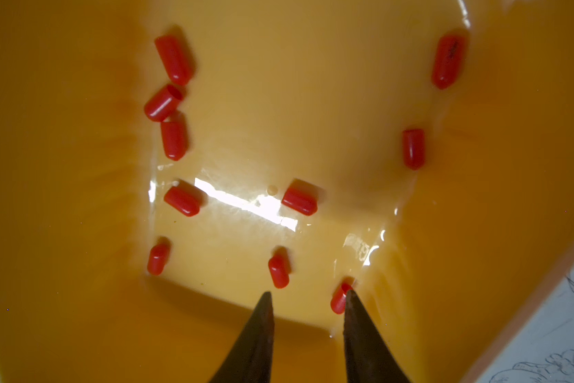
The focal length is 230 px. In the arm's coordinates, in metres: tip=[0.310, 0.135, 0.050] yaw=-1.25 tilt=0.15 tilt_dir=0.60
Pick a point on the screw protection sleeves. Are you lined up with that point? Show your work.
Screw protection sleeves: at (299, 202)
Spot straight below the gripper: (311, 243)
Offset right in the picture: about -0.007 m
Offset up in the picture: about 0.027 m
Picture right, in the arm's axes = (cos(yaw), sin(yaw)) = (cos(-1.25), sin(-1.25)) = (0.315, -0.949)
Picture up, in the arm's axes = (-sin(yaw), cos(yaw)) = (0.949, 0.315)
Move = offset right * picture right + offset up * picture up = -0.007 * (0.315, -0.949) + 0.027 * (0.949, 0.315) = (0.023, 0.015) m
New position = tip + move = (0.310, 0.135) + (0.023, 0.015) = (0.333, 0.150) m
Distance to move = sqrt(0.023^2 + 0.015^2) = 0.027 m
Lined up (within 0.02 m)? 0.027 >= 0.02, so no
